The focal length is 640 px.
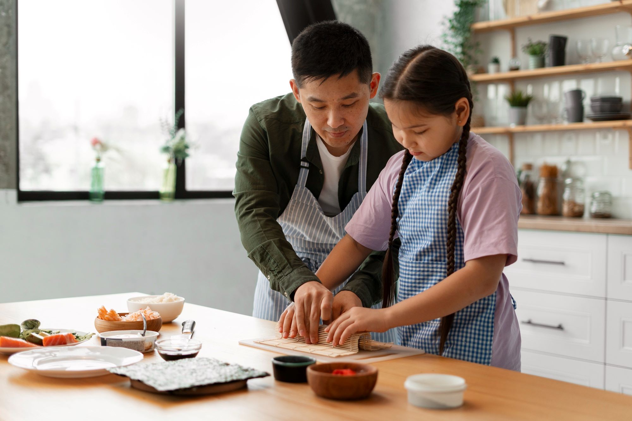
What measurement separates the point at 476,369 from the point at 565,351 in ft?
7.24

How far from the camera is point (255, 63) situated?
412 cm

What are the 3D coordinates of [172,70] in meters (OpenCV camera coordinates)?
(-0.84, -0.82, 3.76)

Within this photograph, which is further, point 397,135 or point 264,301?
point 264,301

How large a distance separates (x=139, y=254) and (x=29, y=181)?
25.9 inches

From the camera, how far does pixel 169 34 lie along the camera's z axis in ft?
12.2

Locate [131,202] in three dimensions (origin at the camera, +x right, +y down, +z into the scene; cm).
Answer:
(-100, -4, 347)

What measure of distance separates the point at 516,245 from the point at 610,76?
276cm

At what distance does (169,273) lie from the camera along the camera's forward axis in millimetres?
3529

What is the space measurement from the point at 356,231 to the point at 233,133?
2.63 metres

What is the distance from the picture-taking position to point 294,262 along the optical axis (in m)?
1.54

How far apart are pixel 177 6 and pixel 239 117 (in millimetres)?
762

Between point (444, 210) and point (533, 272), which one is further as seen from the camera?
point (533, 272)

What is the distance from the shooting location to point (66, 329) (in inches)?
55.9

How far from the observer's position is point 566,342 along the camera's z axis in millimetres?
3096

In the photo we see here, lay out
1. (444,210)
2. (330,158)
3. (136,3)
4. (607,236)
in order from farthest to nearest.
(136,3) > (607,236) > (330,158) > (444,210)

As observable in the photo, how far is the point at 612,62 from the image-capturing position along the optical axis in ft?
11.1

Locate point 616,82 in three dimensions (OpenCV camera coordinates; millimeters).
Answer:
(1666, -707, 3543)

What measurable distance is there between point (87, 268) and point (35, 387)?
2288mm

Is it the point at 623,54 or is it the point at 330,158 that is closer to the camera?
the point at 330,158

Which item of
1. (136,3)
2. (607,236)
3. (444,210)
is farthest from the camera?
(136,3)

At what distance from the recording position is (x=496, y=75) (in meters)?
3.88

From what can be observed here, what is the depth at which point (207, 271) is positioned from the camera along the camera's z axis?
12.1 ft
